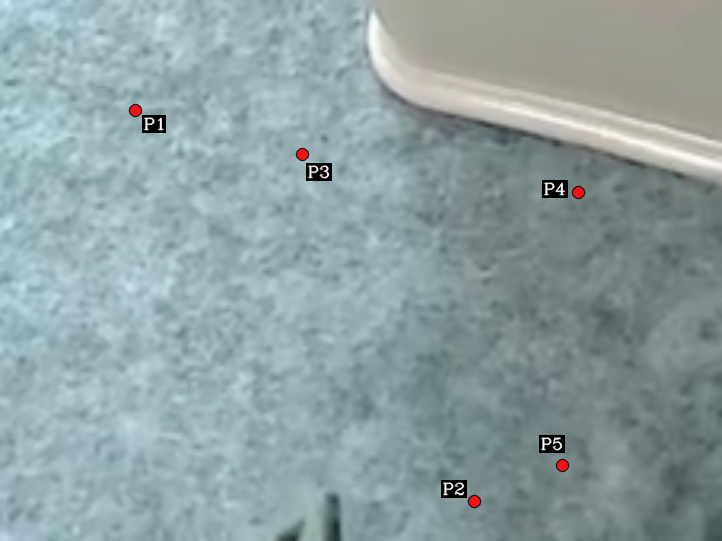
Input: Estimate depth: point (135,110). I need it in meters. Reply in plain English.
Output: Roughly 0.24 metres.
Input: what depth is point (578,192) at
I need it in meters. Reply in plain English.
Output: Around 0.20 metres.
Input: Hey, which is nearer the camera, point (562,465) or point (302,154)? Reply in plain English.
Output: It's point (562,465).
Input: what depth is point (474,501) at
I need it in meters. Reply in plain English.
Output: Estimated at 0.18 metres.
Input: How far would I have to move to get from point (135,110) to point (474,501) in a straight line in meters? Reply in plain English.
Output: The distance is about 0.10 metres.
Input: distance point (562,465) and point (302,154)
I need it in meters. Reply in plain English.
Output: That's roughly 0.08 metres.
